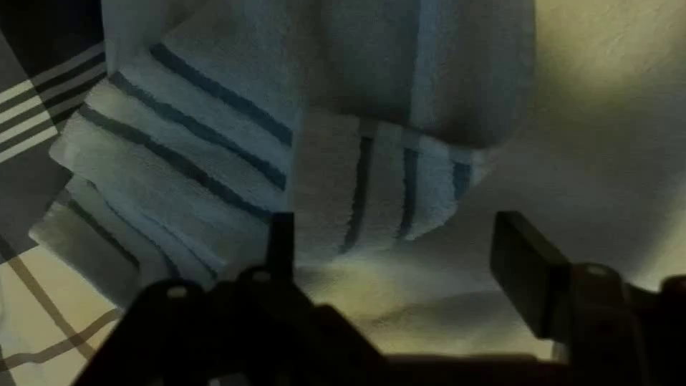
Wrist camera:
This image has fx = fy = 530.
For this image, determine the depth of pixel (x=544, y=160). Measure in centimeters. approx. 25.6 centimetres
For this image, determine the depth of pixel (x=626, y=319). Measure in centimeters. approx. 10.3 centimetres
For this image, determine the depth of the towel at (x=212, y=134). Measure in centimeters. approx. 25.7 centimetres
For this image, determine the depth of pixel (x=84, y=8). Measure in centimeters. approx. 29.7 centimetres
